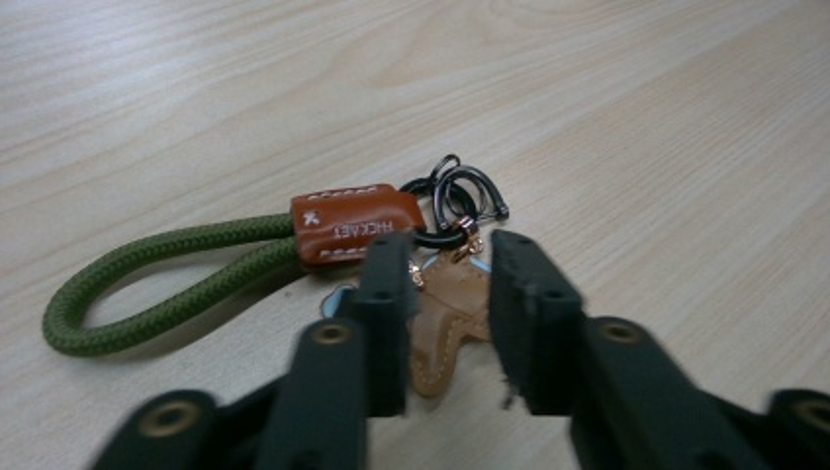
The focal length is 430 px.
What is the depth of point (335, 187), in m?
0.144
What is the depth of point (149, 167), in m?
0.138
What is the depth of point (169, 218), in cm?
13.2
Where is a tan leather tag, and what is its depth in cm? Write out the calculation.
Location: (343, 216)
Opposite edges: (297, 234), (419, 209)
Apparent span = sqrt((419 - 297)^2 + (234 - 209)^2) = 125 px
Real span ≈ 3.8 cm
Distance = focal length * real span / apparent span = 430 * 3.8 / 125 = 13.1 cm
